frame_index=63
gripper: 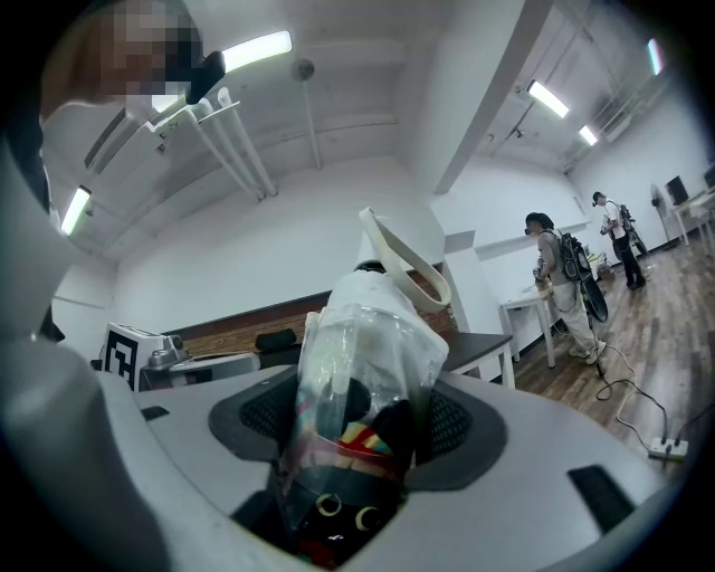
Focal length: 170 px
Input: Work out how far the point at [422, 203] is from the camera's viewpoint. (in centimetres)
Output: 171
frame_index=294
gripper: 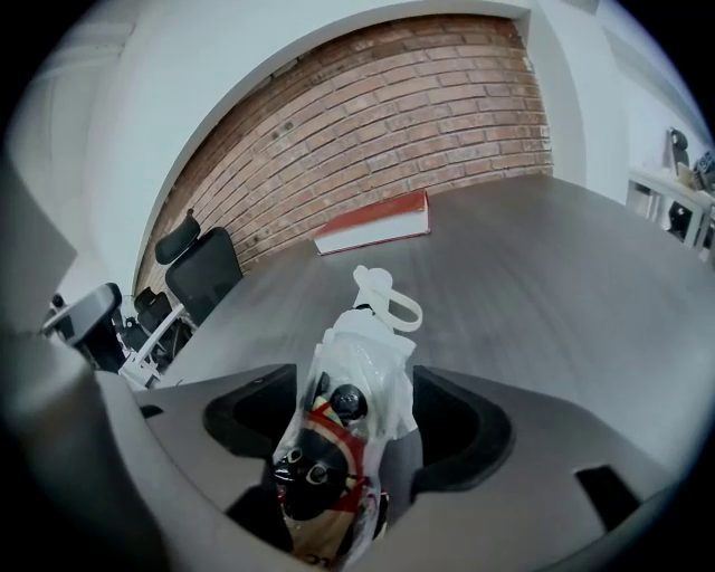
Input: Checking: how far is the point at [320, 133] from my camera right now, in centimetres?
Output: 51
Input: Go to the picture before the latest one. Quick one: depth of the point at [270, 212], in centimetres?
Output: 178
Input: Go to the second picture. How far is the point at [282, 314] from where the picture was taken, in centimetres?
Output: 29
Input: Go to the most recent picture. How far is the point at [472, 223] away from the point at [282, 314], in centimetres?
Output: 38
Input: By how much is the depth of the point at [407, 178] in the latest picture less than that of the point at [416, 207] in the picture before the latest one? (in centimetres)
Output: 123
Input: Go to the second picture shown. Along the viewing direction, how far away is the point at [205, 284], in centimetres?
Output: 71
